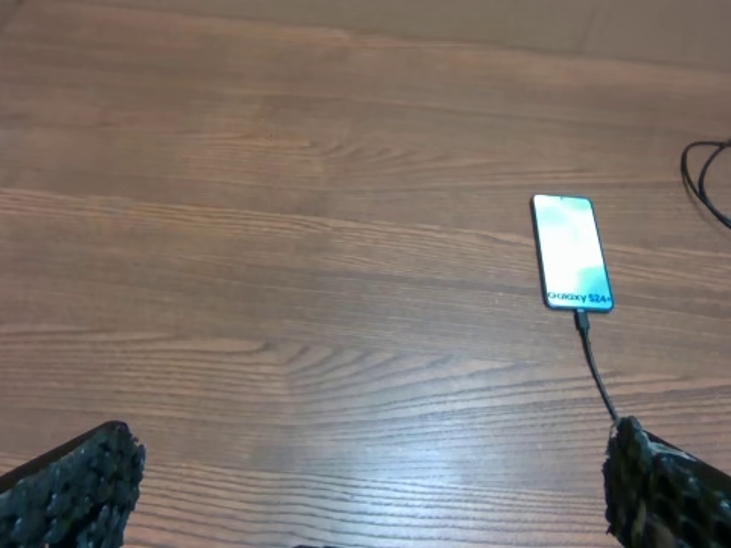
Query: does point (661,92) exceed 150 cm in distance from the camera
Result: No.
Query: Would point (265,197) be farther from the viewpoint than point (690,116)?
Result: No.
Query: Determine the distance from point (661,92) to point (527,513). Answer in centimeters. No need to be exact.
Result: 67 cm.
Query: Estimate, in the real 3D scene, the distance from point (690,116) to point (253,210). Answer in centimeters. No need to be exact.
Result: 65 cm.
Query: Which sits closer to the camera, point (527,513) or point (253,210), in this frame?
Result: Point (527,513).
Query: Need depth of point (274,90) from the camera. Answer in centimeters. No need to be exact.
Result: 69 cm.
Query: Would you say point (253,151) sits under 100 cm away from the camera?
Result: Yes.
